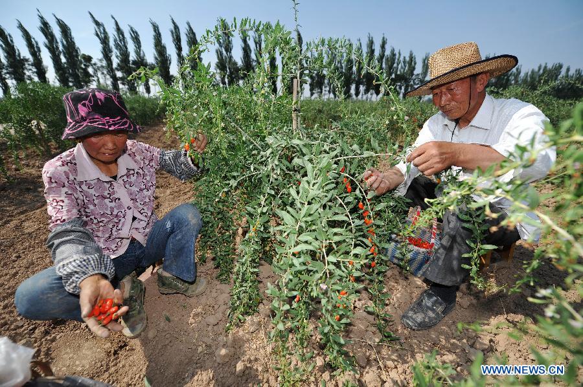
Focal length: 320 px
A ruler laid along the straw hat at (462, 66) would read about 40.7cm.
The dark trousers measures 37.6cm across.
